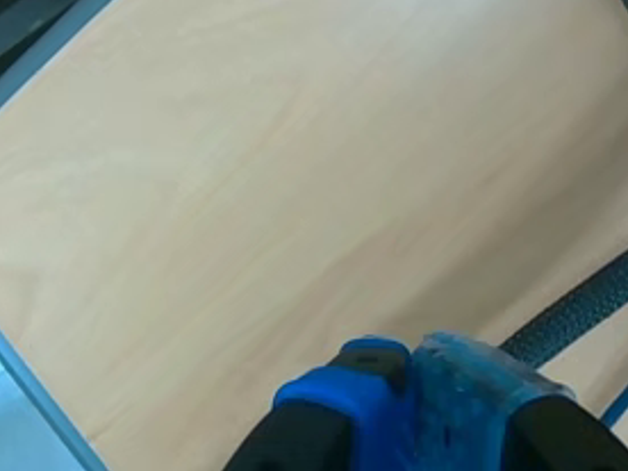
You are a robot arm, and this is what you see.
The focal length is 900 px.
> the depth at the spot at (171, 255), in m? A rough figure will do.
About 0.31 m
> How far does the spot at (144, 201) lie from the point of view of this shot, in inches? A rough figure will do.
About 12 in
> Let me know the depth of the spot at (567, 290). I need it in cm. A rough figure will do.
About 31 cm
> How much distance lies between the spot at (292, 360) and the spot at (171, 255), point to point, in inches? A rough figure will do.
About 2 in
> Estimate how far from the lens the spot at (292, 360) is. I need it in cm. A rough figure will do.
About 31 cm
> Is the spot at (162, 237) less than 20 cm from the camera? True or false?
False
